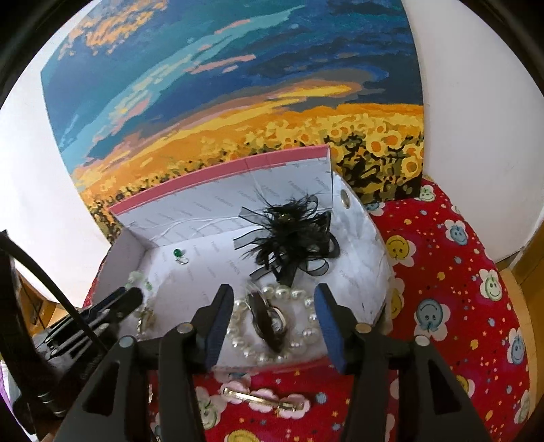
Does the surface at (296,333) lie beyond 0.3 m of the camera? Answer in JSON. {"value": false}
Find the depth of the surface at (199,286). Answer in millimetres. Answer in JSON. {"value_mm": 201}
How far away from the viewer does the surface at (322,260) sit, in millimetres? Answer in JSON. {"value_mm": 183}
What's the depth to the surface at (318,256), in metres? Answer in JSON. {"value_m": 0.183}
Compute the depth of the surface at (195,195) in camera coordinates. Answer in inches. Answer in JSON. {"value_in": 8.2}
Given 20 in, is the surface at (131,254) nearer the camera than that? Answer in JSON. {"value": true}
